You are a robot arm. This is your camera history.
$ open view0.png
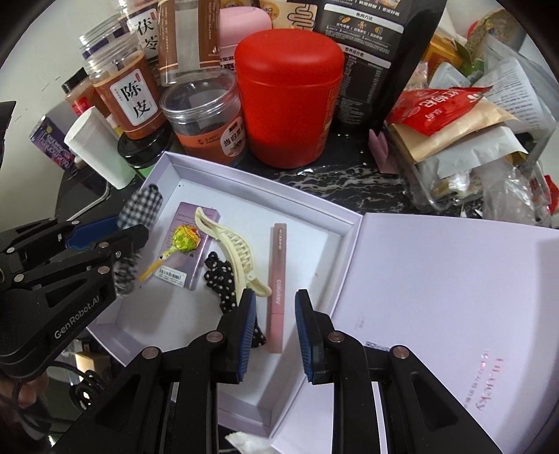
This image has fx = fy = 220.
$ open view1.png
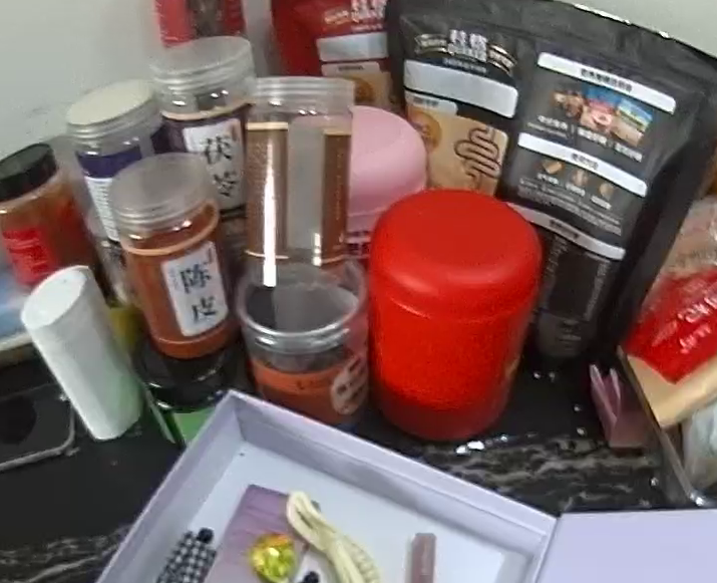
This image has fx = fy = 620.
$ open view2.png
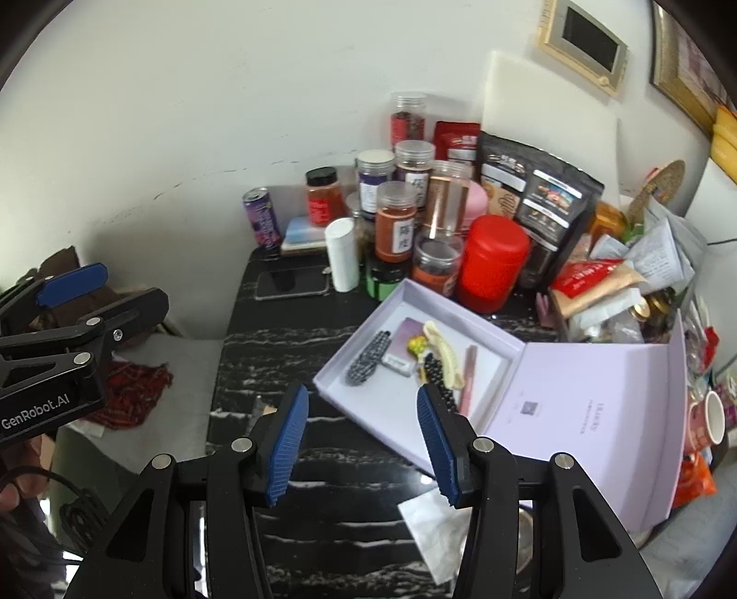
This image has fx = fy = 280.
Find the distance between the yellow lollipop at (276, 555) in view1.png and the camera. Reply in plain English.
About 32.1 cm from the camera.
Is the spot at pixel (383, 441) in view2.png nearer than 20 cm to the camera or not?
No.
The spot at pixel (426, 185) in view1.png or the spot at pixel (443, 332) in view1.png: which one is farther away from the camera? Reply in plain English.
The more distant is the spot at pixel (426, 185) in view1.png.
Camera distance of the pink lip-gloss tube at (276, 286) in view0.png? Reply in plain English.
It's 20.3 cm away.
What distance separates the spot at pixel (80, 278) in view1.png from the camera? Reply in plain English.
Depth: 37.4 cm.
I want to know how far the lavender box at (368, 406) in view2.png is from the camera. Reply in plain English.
I'd say 38.6 cm.
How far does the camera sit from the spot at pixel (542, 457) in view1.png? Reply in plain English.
The camera is 41.0 cm from the spot at pixel (542, 457) in view1.png.
